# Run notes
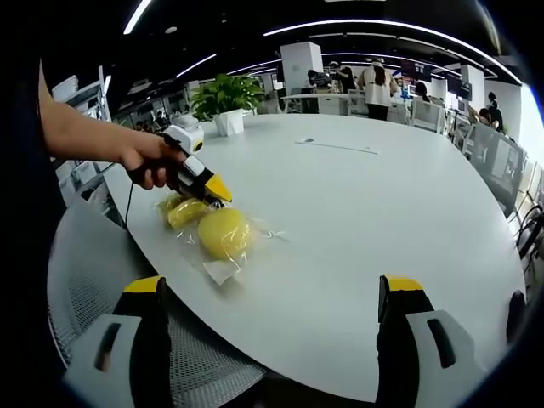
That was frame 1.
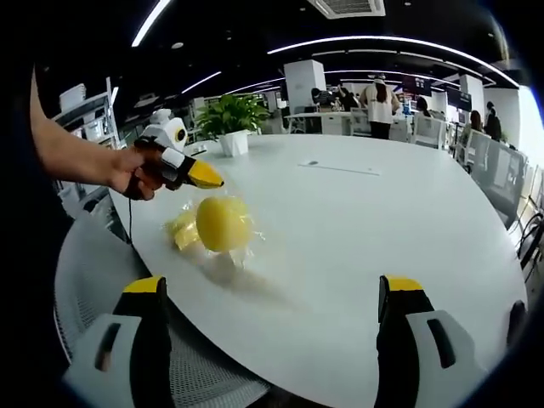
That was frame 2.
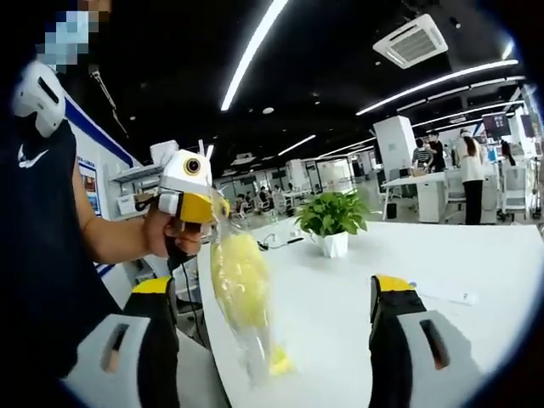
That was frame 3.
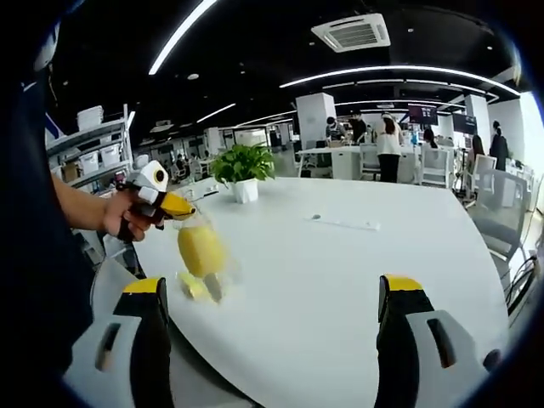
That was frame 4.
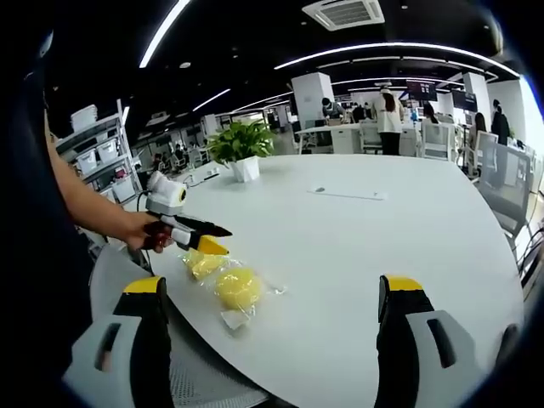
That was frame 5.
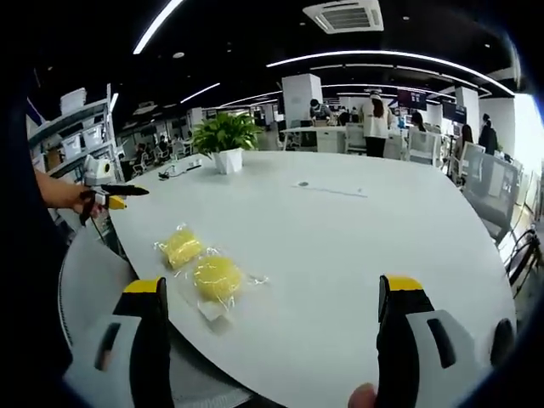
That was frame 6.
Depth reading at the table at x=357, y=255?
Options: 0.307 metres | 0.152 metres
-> 0.307 metres
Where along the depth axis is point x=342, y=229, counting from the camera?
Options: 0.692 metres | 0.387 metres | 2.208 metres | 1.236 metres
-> 0.387 metres
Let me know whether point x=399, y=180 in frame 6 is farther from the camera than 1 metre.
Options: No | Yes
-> No
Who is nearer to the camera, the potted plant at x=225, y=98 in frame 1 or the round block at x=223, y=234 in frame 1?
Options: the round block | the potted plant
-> the round block
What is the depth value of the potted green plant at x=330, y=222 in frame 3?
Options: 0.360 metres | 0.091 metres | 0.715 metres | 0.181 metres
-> 0.715 metres
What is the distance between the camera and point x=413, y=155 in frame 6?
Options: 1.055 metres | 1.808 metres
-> 1.808 metres
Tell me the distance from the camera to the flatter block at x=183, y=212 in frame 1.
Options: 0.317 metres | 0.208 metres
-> 0.317 metres
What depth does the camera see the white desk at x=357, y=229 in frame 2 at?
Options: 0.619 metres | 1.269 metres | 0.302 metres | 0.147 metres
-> 0.302 metres
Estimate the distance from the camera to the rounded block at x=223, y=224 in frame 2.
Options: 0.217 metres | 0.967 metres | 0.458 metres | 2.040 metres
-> 0.217 metres
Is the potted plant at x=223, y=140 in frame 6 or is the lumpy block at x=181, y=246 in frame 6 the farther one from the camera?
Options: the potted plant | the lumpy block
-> the potted plant
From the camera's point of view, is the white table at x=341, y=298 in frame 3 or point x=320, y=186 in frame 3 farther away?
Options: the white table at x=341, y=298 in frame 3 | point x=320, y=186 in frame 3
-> point x=320, y=186 in frame 3
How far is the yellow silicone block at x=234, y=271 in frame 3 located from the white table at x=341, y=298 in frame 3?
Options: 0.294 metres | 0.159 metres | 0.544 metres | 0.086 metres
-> 0.544 metres
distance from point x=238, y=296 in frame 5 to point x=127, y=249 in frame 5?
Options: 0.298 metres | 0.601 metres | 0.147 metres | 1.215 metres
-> 1.215 metres
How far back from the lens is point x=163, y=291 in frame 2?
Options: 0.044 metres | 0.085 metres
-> 0.085 metres
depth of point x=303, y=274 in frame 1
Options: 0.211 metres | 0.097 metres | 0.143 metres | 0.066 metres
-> 0.211 metres
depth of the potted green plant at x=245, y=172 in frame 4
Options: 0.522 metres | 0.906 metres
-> 0.906 metres
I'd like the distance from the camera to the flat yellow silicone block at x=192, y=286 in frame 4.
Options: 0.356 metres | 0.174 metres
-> 0.356 metres
